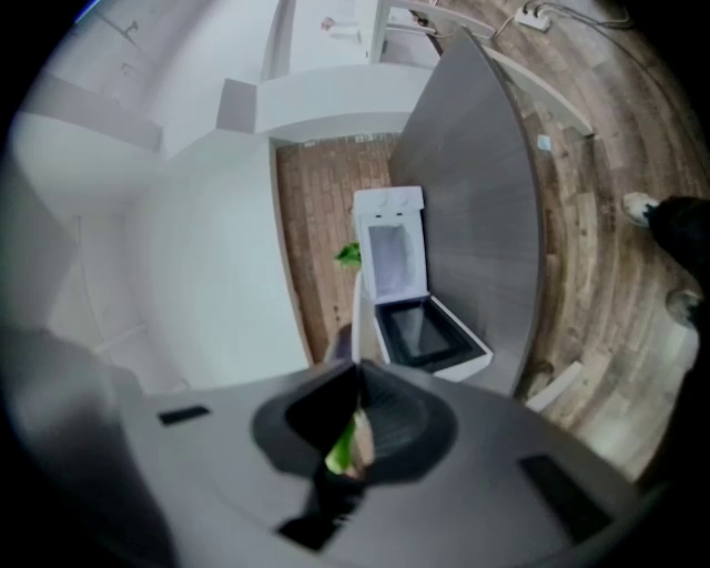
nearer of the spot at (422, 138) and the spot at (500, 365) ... spot at (500, 365)
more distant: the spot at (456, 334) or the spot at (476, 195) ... spot at (456, 334)
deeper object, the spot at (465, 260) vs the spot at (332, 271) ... spot at (332, 271)
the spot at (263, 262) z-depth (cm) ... 82.5
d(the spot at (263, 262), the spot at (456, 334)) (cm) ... 91.9
